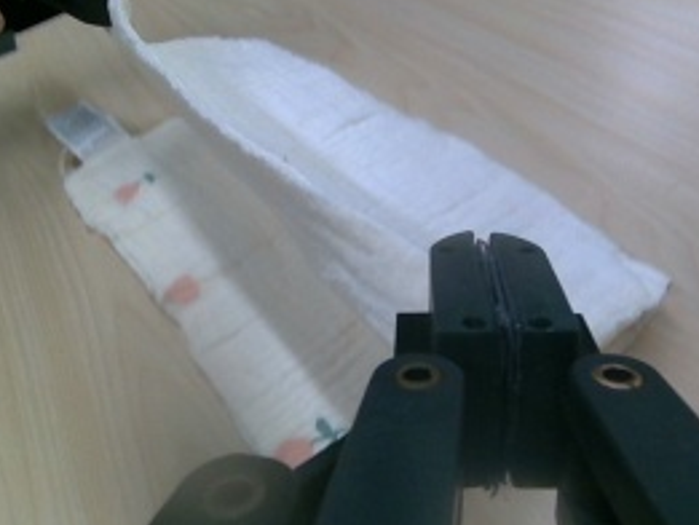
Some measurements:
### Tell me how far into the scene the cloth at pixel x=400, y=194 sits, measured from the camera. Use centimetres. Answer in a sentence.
Looking through the camera, the cloth at pixel x=400, y=194 is about 25.5 cm away.

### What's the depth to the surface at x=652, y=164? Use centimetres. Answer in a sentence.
From where the picture was taken, the surface at x=652, y=164 is about 23.1 cm away.

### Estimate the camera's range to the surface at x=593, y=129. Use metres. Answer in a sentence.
The camera is separated from the surface at x=593, y=129 by 0.255 m.

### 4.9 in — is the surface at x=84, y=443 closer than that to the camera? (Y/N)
N

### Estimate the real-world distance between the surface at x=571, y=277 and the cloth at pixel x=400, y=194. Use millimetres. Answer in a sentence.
A string stretched from the surface at x=571, y=277 to the cloth at pixel x=400, y=194 would measure 88 mm.

